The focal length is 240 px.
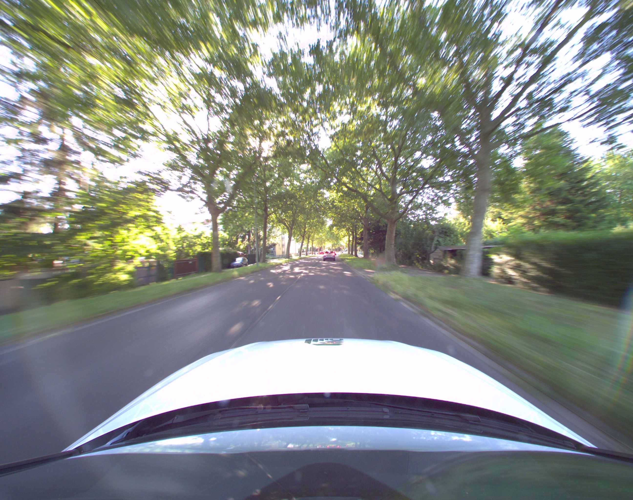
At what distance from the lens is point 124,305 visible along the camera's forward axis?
6817 mm

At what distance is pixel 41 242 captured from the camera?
10.8 m

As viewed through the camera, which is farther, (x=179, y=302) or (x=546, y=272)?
(x=546, y=272)

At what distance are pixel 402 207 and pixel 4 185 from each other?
3428cm

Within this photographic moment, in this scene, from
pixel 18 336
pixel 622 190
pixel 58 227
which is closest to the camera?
pixel 18 336

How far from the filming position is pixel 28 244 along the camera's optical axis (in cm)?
1024

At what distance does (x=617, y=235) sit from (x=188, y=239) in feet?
105

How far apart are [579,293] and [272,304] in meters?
12.5

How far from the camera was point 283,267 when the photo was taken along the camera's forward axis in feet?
82.7

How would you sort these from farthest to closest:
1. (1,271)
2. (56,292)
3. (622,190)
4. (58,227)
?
(622,190) → (58,227) → (56,292) → (1,271)

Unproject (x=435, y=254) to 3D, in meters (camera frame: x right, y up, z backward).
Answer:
(11.96, -0.55, -24.71)

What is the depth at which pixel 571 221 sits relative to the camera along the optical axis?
90.7ft

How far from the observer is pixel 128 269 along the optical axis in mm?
16033

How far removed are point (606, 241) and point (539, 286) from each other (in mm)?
3356

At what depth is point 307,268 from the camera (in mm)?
22122

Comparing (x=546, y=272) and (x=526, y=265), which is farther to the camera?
(x=526, y=265)

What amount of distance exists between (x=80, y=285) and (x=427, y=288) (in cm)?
1681

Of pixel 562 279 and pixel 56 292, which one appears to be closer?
pixel 562 279

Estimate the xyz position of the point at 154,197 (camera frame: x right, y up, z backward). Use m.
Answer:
(-9.68, 2.95, -13.82)

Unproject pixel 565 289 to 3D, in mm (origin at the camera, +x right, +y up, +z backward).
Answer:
(10662, -1760, -10331)

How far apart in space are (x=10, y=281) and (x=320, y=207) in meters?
36.8

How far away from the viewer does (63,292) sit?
11638 millimetres

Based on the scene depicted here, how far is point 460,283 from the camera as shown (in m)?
9.34
